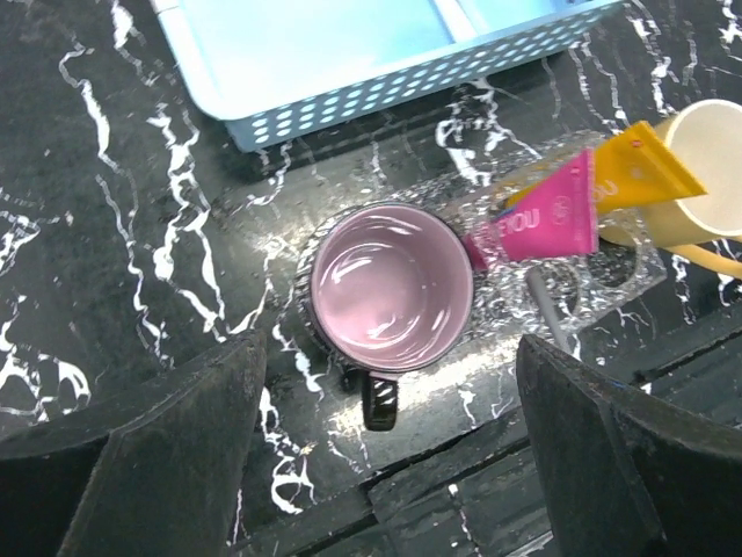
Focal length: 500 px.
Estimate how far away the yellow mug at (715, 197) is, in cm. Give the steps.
Actual size: about 10.7 cm
Edge pixels: (702, 266), (735, 104)
Apparent size = sqrt((735 - 702)^2 + (266 - 104)^2) = 165 px
Distance = focal length * actual size / apparent size = 500 * 10.7 / 165 = 32.4 cm
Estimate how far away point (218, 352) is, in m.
0.121
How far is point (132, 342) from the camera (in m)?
0.316
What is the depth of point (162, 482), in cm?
8.4
